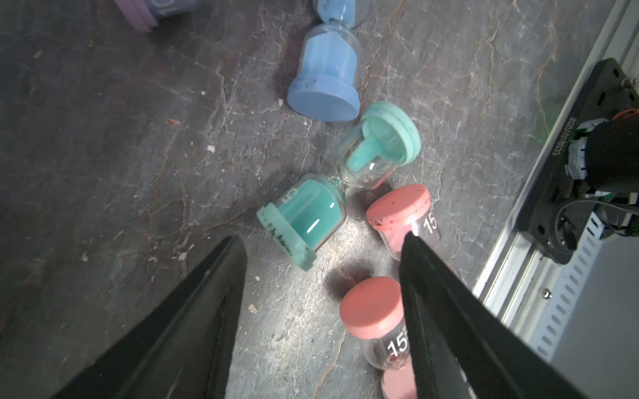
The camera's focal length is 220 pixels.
Query: Am I right that point (555,21) is closer to the camera than point (238,196), or not?
Result: nope
Query: Am I right that point (198,27) is closer to the camera than point (168,192), or not?
Result: nope
Query: What is the direct line distance between point (347,364) and point (383,357)? No need to be exact. Tell me briefly.
Result: About 3 cm, straight-line.
Query: So how far away from us is point (347,364) in this picture? No need to be exact. Answer in a sentence.
Result: It's about 15 cm away.
Query: So how far away from us is point (125,100) in this picture? No need to be exact. Answer in a sentence.
Result: I'd estimate 15 cm.
Query: how far apart point (125,100) and point (238,196)
No need to be exact. Answer in a sentence.
Result: It's about 9 cm.
Query: how far away is point (198,27) from point (168,192)
No need to be exact. Answer in a sentence.
Result: I'd say 12 cm.
